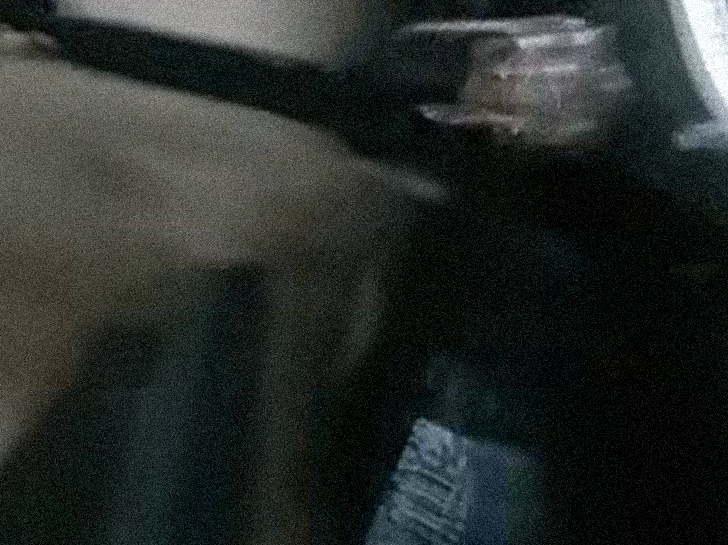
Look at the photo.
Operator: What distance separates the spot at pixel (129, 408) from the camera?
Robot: 7.3 centimeters
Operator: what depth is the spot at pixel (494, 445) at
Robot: 9.9 centimeters
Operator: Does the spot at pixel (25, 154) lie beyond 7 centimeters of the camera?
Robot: yep
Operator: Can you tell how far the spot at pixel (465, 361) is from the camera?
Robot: 9.9 centimeters
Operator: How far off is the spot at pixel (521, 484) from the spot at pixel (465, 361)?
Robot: 1.3 centimeters
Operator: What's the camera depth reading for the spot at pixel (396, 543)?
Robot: 9.7 centimeters
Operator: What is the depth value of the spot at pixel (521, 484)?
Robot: 9.9 centimeters
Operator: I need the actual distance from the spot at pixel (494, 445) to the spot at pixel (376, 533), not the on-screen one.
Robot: 1.5 centimeters
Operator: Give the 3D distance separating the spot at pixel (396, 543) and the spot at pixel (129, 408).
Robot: 3.5 centimeters
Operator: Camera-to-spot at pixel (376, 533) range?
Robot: 9.7 centimeters
